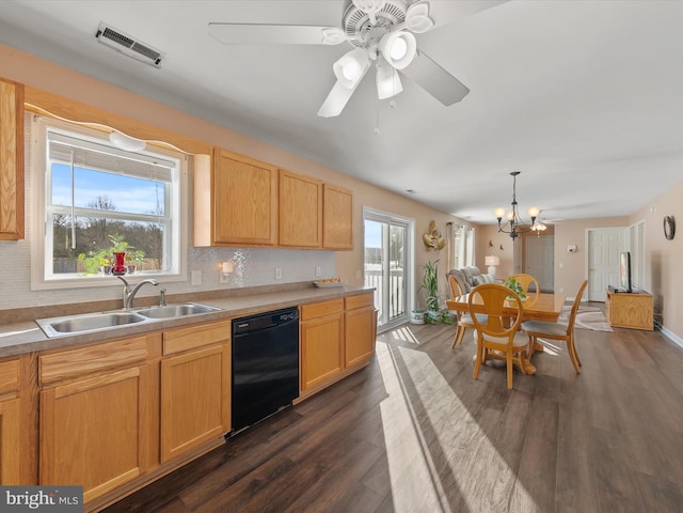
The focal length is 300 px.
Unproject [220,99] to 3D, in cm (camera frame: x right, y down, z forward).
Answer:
(-91, -117, 225)

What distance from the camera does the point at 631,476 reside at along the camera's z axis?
176 centimetres

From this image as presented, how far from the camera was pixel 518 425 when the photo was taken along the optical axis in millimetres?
2287

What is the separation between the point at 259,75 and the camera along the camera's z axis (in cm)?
194

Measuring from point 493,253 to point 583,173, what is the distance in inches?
255

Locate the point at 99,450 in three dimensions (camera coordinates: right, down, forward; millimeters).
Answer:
(-1211, 970, 1503)

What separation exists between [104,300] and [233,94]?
5.49 feet

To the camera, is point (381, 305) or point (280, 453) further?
point (381, 305)

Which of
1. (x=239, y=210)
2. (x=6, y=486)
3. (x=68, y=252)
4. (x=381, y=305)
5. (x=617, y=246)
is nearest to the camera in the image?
(x=6, y=486)

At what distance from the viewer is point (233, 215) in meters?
2.43

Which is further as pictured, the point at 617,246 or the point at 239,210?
the point at 617,246

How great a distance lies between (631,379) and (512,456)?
223 cm

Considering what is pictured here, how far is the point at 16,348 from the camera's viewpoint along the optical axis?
1.27 m

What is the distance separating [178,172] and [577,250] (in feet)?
32.1

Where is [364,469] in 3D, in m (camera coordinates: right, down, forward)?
(0.14, 1.30, 1.83)

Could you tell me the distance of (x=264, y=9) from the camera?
4.64ft

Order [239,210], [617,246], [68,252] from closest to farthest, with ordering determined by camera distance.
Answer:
[68,252]
[239,210]
[617,246]

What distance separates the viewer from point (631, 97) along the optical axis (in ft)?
6.95

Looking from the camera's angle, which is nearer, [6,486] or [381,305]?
[6,486]

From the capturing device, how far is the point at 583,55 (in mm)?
1684

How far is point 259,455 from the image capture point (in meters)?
1.96

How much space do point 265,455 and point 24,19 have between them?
9.04 feet

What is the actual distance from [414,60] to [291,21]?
2.25 ft
